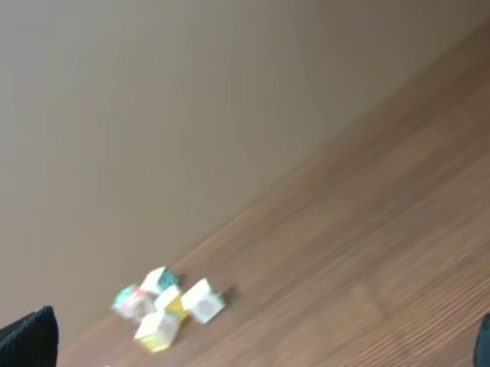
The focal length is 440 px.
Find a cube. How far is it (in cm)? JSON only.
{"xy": [204, 302], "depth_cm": 46.8}
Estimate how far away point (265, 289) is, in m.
0.452
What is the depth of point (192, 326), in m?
0.487
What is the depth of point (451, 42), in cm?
63.3
